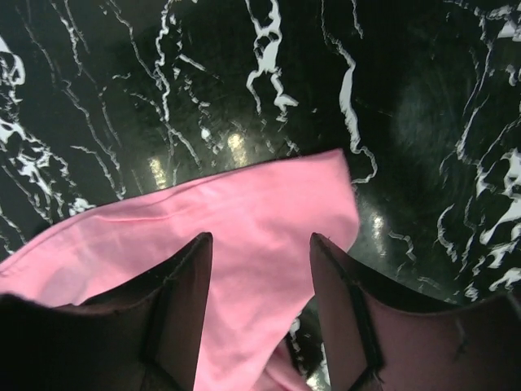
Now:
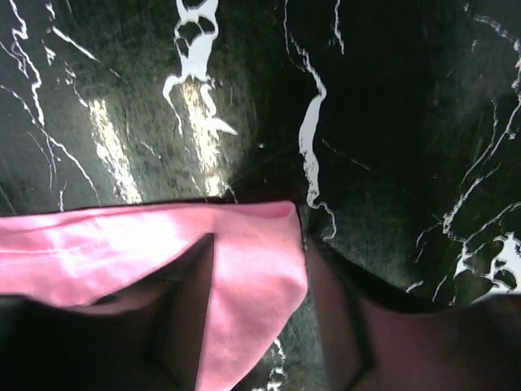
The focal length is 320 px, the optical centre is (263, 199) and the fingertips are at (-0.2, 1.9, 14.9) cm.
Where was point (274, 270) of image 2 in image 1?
[332, 206]
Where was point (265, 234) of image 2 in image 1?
[323, 176]
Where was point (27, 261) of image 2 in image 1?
[150, 226]
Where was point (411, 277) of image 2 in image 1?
[442, 202]
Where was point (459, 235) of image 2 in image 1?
[472, 159]
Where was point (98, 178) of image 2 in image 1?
[201, 155]
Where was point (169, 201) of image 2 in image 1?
[251, 164]
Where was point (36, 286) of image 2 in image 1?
[157, 244]
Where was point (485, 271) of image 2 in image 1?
[501, 188]
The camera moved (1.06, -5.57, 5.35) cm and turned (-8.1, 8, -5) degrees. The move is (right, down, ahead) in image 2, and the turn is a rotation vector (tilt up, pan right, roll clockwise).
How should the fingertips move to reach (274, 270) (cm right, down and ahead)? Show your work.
Same point in image 1: (332, 206)
Lens distortion: small
Without the rotation = (332, 206) rotated by (8.1, -8, 5) degrees = (288, 165)
Shift in y = 165 - 270 = -105 px
Pixels from centre = 165 - 199 = -34 px
Depth = (focal length * move down - pixels from centre * move ahead) / shift = (320 * (-5.57) - (-34) * 5.35) / (-105) = (-1782.4 - (-181.9)) / (-105) = -1600.5 / (-105) = 15.2 cm
Right of the camera = (x - centre x) * depth / focal length = (274 - 263) * 15.2 / 320 = 0.5 cm
Down from the camera = (y - centre y) * depth / focal length = (270 - 199) * 15.2 / 320 = 3.4 cm
From the fingertips = (right, down, depth) - fingertips = (0.5, 3.4, 15.2) - (-0.2, 1.9, 14.9) = (0.7, 1.5, 0.3) cm
Between the fingers? maybe
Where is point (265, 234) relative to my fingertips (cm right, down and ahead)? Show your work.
Same point in image 1: (323, 176)
Lens distortion: small
Without the rotation = (323, 176) rotated by (8.1, -8, 5) degrees = (282, 134)
Shift in y = 134 - 234 = -100 px
Pixels from centre = 134 - 199 = -65 px
Depth = (focal length * move down - pixels from centre * move ahead) / shift = (320 * (-5.57) - (-65) * 5.35) / (-100) = (-1782.4 - (-347.75)) / (-100) = -1434.65 / (-100) = 14.3 cm
Right of the camera = (x - centre x) * depth / focal length = (265 - 263) * 14.3 / 320 = 0.1 cm
Down from the camera = (y - centre y) * depth / focal length = (234 - 199) * 14.3 / 320 = 1.6 cm
From the fingertips = (right, down, depth) - fingertips = (0.1, 1.6, 14.3) - (-0.2, 1.9, 14.9) = (0.3, -0.3, -0.6) cm
Between the fingers? yes
